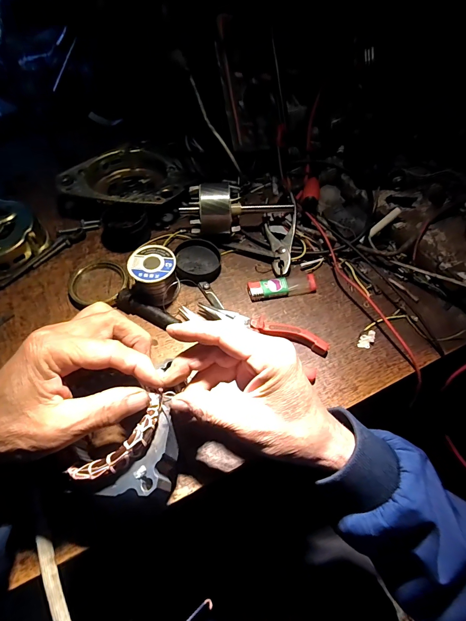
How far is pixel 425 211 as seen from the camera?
1.421ft

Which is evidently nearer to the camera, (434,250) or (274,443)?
(274,443)

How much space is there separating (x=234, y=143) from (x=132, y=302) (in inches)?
11.11

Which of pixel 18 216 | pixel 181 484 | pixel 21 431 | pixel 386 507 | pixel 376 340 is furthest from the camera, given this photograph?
pixel 18 216

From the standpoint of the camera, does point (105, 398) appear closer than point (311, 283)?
Yes

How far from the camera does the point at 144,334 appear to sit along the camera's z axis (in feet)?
0.827

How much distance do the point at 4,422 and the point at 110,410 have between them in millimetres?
61

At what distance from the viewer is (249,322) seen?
1.141ft

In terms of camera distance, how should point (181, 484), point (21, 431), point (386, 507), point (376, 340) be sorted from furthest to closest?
point (376, 340) → point (181, 484) → point (386, 507) → point (21, 431)

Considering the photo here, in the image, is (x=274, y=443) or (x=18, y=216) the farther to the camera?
(x=18, y=216)

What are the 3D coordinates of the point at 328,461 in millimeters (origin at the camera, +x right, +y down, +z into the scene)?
(70, 110, 228)

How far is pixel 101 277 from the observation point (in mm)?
389

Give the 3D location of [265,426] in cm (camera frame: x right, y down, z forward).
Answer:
(2.3, 8.0, 21.7)

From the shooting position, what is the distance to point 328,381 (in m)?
0.331

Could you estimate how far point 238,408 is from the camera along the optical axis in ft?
0.737

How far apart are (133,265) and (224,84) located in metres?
0.302

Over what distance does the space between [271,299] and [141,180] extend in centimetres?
28.8

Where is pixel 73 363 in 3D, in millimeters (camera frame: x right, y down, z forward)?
(-108, 36, 212)

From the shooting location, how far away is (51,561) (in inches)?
9.52

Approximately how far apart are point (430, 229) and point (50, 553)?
52.4 cm

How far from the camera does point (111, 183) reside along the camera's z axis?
478 mm

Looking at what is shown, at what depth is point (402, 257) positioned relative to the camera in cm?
41.6

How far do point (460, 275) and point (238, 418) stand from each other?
321mm
